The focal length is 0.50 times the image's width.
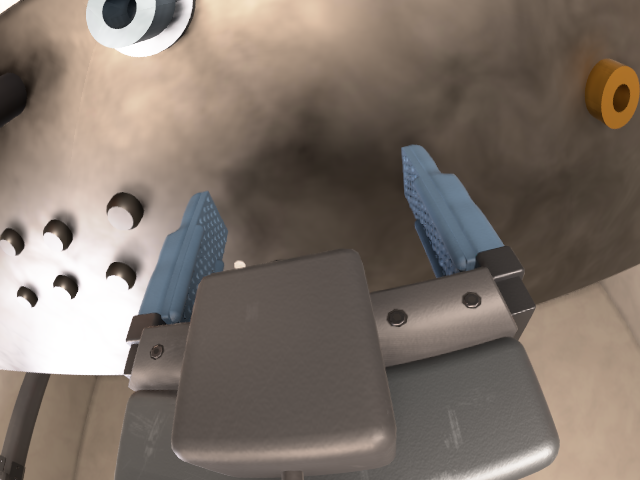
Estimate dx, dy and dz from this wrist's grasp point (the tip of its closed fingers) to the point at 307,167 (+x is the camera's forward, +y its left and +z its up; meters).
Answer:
(0.014, 0.001, 0.015)

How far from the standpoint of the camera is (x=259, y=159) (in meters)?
0.164

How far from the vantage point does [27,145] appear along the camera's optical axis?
136mm

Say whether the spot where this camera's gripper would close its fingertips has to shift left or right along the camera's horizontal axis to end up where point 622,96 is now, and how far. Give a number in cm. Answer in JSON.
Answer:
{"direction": "right", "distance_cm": 20.4}

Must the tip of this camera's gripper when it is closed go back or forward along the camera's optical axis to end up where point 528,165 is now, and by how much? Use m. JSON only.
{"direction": "forward", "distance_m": 0.019}

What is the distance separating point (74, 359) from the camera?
0.304 m

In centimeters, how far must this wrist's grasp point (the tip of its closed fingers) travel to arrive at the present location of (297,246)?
5.8

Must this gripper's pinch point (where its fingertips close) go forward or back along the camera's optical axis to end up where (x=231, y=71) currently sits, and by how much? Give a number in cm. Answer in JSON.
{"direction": "back", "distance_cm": 2.4}

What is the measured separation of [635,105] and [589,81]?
0.044 metres

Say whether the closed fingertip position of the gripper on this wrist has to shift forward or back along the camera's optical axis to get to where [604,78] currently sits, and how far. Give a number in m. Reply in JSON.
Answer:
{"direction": "back", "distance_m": 0.036}

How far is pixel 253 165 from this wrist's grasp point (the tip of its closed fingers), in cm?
3.5

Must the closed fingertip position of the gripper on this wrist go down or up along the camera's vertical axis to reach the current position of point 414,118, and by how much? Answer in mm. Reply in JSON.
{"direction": "up", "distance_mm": 39}

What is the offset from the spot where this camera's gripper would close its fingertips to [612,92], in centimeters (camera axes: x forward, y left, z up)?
(-3.3, -18.3, 6.5)

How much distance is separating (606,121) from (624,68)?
0.125 feet

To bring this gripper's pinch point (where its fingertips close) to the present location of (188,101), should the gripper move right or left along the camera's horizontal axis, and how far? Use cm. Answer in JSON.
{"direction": "left", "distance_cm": 5.9}

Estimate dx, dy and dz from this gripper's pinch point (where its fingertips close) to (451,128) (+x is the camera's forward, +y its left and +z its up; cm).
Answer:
(0.2, -7.7, 3.7)

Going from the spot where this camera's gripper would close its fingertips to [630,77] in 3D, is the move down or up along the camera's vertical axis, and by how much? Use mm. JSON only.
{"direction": "up", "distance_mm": 77}

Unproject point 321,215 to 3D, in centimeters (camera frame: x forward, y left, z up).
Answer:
(19.2, -0.1, 1.5)

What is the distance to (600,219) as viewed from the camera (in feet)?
0.699

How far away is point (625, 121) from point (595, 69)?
0.142 ft
